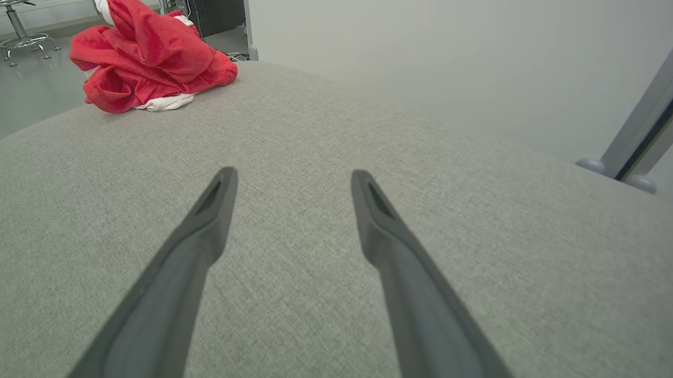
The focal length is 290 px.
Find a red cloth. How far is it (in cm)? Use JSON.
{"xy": [152, 58], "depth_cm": 34.0}
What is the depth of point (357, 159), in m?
0.270
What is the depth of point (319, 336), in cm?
15.0
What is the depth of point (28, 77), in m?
1.484
